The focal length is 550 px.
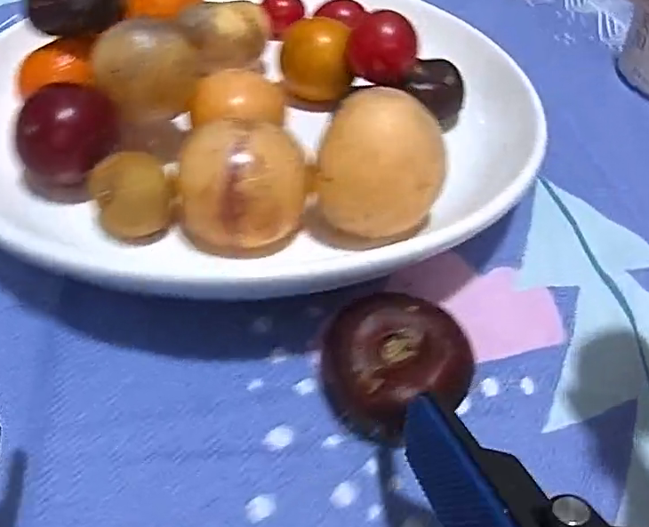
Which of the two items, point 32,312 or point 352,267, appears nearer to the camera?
point 352,267

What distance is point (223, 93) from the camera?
0.193 metres

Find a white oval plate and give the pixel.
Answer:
[502, 163]

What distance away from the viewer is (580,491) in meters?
0.140

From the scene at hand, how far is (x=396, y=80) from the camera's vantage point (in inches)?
8.35

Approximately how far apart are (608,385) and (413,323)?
8.0 centimetres

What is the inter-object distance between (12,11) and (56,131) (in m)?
0.259

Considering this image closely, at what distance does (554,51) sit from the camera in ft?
1.152

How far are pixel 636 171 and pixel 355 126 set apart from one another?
193mm

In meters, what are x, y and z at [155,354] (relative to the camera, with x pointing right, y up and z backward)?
(-0.050, -0.027, -0.156)

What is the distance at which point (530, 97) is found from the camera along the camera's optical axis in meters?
0.213

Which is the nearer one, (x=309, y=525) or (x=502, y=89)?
(x=309, y=525)

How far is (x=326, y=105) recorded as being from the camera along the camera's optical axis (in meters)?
0.239

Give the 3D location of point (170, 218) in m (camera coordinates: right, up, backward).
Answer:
(-0.049, 0.014, -0.168)

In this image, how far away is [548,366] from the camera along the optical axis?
170 mm

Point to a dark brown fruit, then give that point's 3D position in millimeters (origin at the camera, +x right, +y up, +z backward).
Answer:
(396, 364), at (20, -26, -142)

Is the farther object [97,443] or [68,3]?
[68,3]

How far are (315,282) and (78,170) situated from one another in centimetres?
9.3

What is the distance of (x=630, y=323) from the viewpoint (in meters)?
0.186
